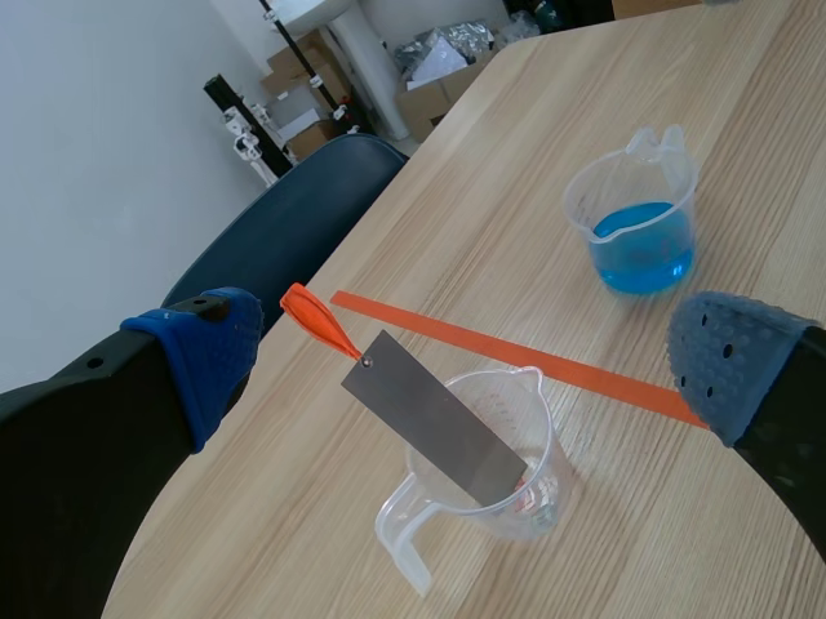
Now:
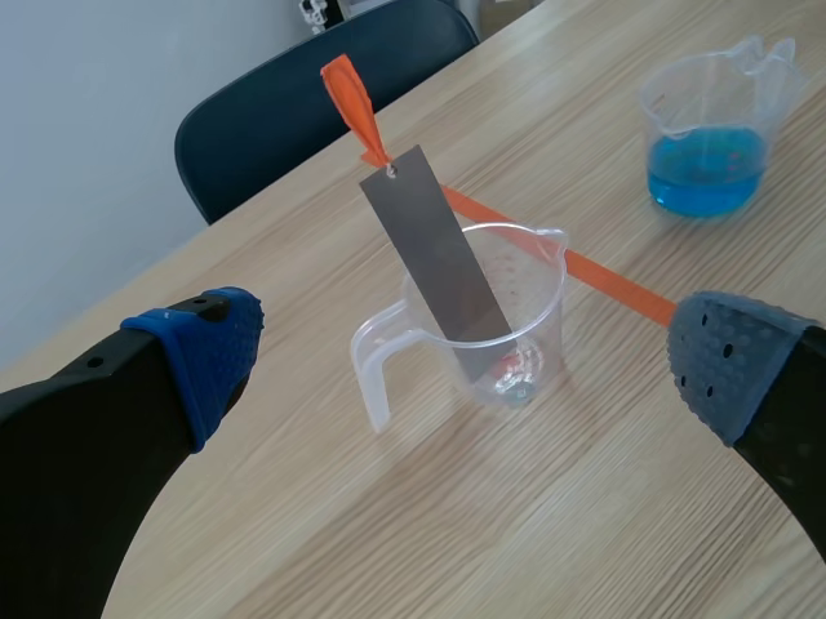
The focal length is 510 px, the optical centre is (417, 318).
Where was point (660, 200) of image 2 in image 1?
[613, 284]
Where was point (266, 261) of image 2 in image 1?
[271, 431]
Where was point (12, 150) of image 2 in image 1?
[1, 367]
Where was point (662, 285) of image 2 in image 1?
[642, 369]
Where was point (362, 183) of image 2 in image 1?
[343, 383]
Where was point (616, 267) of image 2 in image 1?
[594, 361]
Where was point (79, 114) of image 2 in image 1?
[57, 312]
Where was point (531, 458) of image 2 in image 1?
[575, 584]
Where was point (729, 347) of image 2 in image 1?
on the gripper
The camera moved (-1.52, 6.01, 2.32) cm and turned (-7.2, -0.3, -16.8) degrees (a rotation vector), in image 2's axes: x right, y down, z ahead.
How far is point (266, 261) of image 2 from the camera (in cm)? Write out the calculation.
Same point in image 1: (271, 431)
Lens distortion: small
Without the rotation = (271, 431) rotated by (7.2, 0.3, 16.8) degrees = (259, 321)
Disparity in y = 321 - 261 = 60 px
Pixels from centre = 321 - 318 = 3 px
Depth = (focal length * move down - pixels from centre * move ahead) / disparity = (510 * 6.01 - 3 * 2.32) / 60 = (3065.1 - 6.96) / 60 = 3058.14 / 60 = 51.0 cm
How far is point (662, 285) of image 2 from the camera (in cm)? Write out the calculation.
Same point in image 1: (642, 369)
Lens distortion: small
Without the rotation = (642, 369) rotated by (7.2, 0.3, 16.8) degrees = (627, 368)
Disparity in y = 368 - 285 = 83 px
Pixels from centre = 368 - 318 = 50 px
Depth = (focal length * move down - pixels from centre * move ahead) / disparity = (510 * 6.01 - 50 * 2.32) / 83 = (3065.1 - 116) / 83 = 2949.1 / 83 = 35.5 cm
